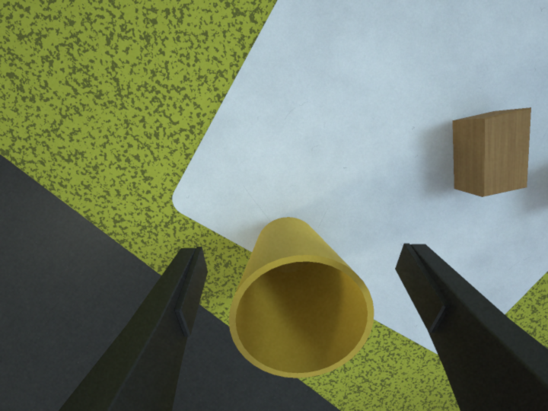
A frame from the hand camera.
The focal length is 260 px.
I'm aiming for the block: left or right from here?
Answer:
Right
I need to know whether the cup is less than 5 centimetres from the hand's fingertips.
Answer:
No
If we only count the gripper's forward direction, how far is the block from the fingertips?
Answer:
7.3 centimetres
